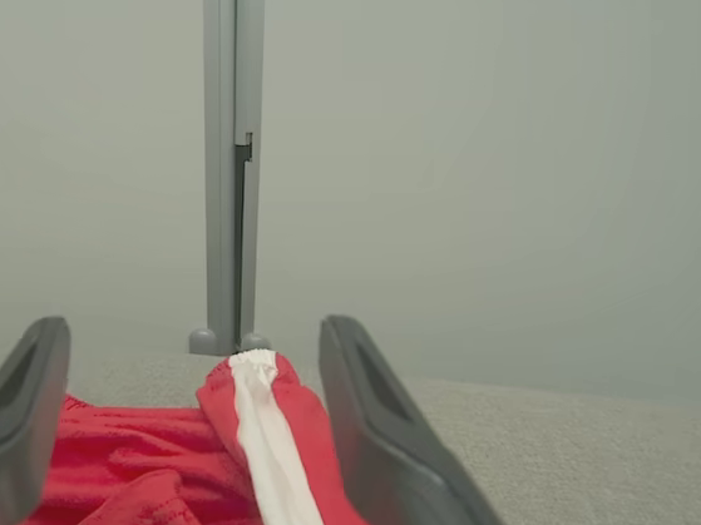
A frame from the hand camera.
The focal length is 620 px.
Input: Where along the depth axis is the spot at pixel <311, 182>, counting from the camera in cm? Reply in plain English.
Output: 75.2 cm from the camera.
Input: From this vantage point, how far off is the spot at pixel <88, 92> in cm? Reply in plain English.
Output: Somewhere near 71.1 cm.
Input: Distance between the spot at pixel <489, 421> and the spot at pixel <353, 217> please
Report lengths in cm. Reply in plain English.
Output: I'd say 37.9 cm.
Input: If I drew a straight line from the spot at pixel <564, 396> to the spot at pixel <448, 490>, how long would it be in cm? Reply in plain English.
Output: Straight line: 44.3 cm.
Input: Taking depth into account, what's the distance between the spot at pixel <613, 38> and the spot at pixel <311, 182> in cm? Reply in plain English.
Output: Just about 33.0 cm.
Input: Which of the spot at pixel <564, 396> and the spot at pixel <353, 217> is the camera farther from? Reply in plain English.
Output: The spot at pixel <353, 217>, I'd say.
